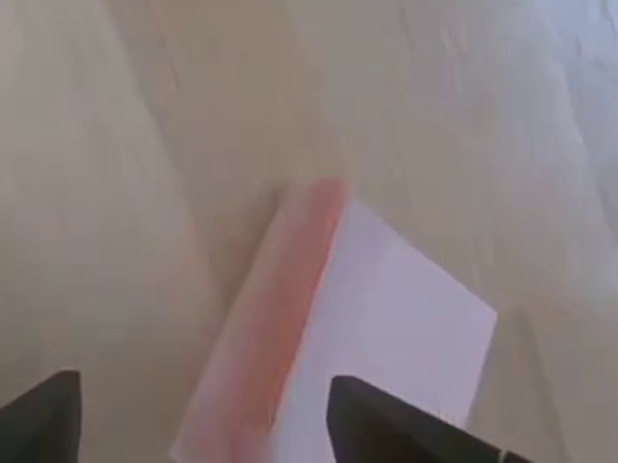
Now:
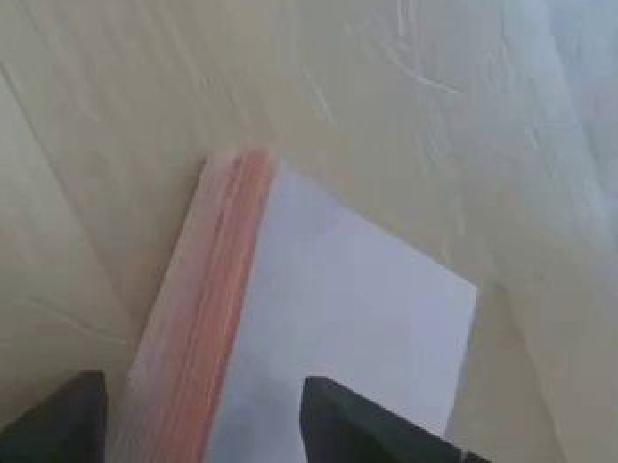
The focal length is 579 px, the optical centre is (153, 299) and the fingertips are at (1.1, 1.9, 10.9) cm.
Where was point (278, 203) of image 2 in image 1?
[346, 222]
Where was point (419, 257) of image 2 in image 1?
[453, 281]
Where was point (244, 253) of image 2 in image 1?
[316, 256]
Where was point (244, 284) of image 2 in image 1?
[317, 283]
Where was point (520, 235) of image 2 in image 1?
[539, 275]
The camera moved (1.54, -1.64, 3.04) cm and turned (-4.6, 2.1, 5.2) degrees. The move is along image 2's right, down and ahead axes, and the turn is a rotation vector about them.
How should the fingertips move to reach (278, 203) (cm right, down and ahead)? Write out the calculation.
In image 1: (346, 222)
Lens distortion: small
Without the rotation = (346, 222) rotated by (4.6, -2.1, -5.2) degrees = (316, 159)
Disparity in y = 159 - 203 = -44 px
Pixels from centre = 159 - 299 = -140 px
Depth = (focal length * move down - pixels from centre * move ahead) / disparity = (579 * (-1.64) - (-140) * 3.04) / (-44) = (-949.56 - (-425.6)) / (-44) = -523.96 / (-44) = 11.9 cm
Right of the camera = (x - centre x) * depth / focal length = (278 - 153) * 11.9 / 579 = 2.6 cm
Down from the camera = (y - centre y) * depth / focal length = (203 - 299) * 11.9 / 579 = -2.0 cm
From the fingertips = (right, down, depth) - fingertips = (2.6, -2.0, 11.9) - (1.1, 1.9, 10.9) = (1.5, -3.9, 1.0) cm
Between the fingers? no
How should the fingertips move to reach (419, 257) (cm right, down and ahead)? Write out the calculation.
In image 1: (453, 281)
Lens distortion: small
Without the rotation = (453, 281) rotated by (4.6, -2.1, -5.2) degrees = (424, 209)
Disparity in y = 209 - 257 = -48 px
Pixels from centre = 209 - 299 = -90 px
Depth = (focal length * move down - pixels from centre * move ahead) / disparity = (579 * (-1.64) - (-90) * 3.04) / (-48) = (-949.56 - (-273.6)) / (-48) = -675.96 / (-48) = 14.1 cm
Right of the camera = (x - centre x) * depth / focal length = (419 - 153) * 14.1 / 579 = 6.5 cm
Down from the camera = (y - centre y) * depth / focal length = (257 - 299) * 14.1 / 579 = -1.0 cm
From the fingertips = (right, down, depth) - fingertips = (6.5, -1.0, 14.1) - (1.1, 1.9, 10.9) = (5.4, -2.9, 3.2) cm
Between the fingers? no
